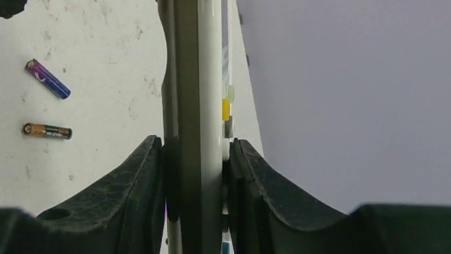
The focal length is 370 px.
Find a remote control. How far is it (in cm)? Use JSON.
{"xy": [190, 62], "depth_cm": 10.9}
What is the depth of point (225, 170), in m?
0.121
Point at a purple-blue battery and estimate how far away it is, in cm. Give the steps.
Pixel: (47, 80)
Edges: (27, 62), (68, 96)
Span in the image = √((68 − 27)² + (96 − 62)²) = 53 px
Actual span ≈ 4.3 cm
Depth = focal length × actual span ÷ span in the image = 370 × 4.3 ÷ 53 = 30.0 cm
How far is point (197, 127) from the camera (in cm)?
11.2
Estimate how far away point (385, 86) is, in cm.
70.0
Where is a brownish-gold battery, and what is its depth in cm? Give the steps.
Pixel: (47, 131)
Edges: (23, 128), (71, 134)
Span in the image = √((71 − 23)² + (134 − 128)²) = 48 px
Actual span ≈ 4.0 cm
Depth = focal length × actual span ÷ span in the image = 370 × 4.0 ÷ 48 = 30.8 cm
